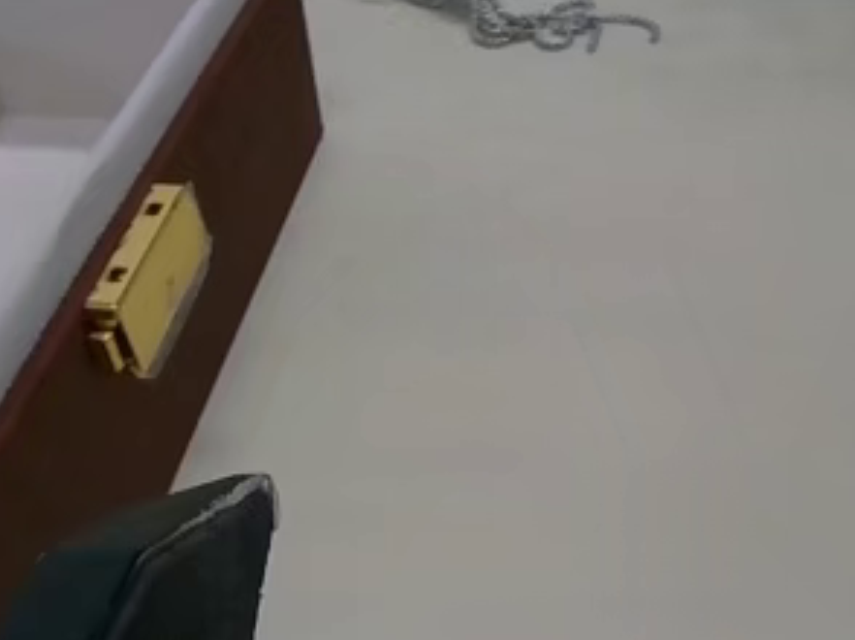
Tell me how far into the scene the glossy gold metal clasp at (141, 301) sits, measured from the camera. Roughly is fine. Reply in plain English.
The distance from the camera to the glossy gold metal clasp at (141, 301) is 19 centimeters.
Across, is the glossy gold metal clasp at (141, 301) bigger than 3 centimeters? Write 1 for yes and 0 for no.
0
